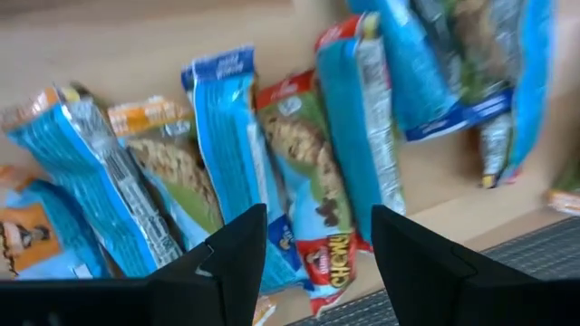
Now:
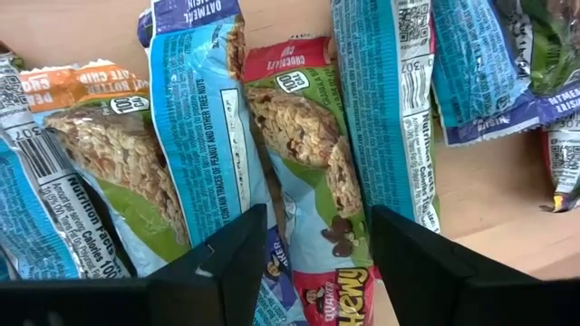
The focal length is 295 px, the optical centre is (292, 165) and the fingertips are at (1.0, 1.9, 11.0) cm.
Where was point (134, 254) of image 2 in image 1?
[186, 230]
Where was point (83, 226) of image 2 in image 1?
[148, 213]
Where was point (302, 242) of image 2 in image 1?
[302, 218]
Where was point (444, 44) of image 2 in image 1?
[395, 75]
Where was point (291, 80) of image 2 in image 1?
[289, 104]
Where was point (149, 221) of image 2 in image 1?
[196, 206]
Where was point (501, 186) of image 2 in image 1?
[449, 170]
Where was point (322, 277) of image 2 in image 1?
[317, 243]
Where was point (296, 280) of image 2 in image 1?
[299, 247]
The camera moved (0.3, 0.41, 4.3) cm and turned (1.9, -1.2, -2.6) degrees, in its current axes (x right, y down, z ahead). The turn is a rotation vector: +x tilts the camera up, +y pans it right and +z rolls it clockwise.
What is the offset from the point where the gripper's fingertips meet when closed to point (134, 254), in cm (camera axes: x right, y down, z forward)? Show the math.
Same point in image 1: (186, 230)
Lens distortion: small
Without the rotation = (186, 230) rotated by (-1.9, 1.2, 2.6) degrees = (189, 235)
Parallax in x = 189 - 134 = 55 px
Pixels from centre = 189 - 292 = -103 px
Depth = (focal length * move right - pixels from centre * move ahead) / parallax = (295 * 0.3 - (-103) * 4.3) / 55 = (88.5 - (-442.9)) / 55 = 531.4 / 55 = 9.7 cm
Right of the camera = (x - centre x) * depth / focal length = (134 - 292) * 9.7 / 295 = -5.2 cm
Down from the camera = (y - centre y) * depth / focal length = (254 - 165) * 9.7 / 295 = 2.9 cm
Offset = (right, down, depth) - fingertips = (-5.2, 2.9, 9.7) - (1.0, 1.9, 11.0) = (-6.2, 1.0, -1.3) cm
Is that point where the fingertips would close? no
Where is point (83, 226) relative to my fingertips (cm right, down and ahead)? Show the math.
Same point in image 1: (148, 213)
Lens distortion: small
Without the rotation = (148, 213) rotated by (-1.9, 1.2, 2.6) degrees = (153, 216)
Parallax in x = 153 - 83 = 70 px
Pixels from centre = 153 - 292 = -139 px
Depth = (focal length * move right - pixels from centre * move ahead) / parallax = (295 * 0.3 - (-139) * 4.3) / 70 = (88.5 - (-597.7)) / 70 = 686.2 / 70 = 9.8 cm
Right of the camera = (x - centre x) * depth / focal length = (83 - 292) * 9.8 / 295 = -6.9 cm
Down from the camera = (y - centre y) * depth / focal length = (226 - 165) * 9.8 / 295 = 2.0 cm
Offset = (right, down, depth) - fingertips = (-6.9, 2.0, 9.8) - (1.0, 1.9, 11.0) = (-7.9, 0.1, -1.2) cm
Is that point where the fingertips would close? no
